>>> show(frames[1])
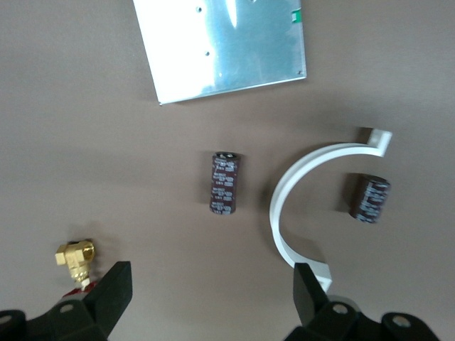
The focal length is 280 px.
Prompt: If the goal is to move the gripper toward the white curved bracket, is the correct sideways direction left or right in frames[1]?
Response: right

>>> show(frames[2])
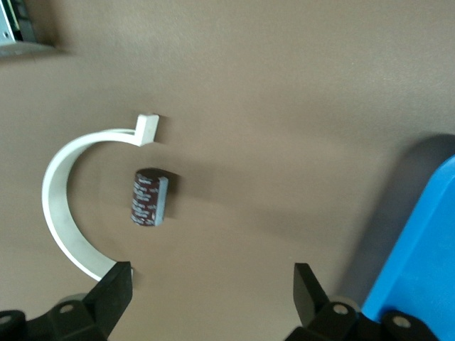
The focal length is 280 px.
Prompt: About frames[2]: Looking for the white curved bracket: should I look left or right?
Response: left

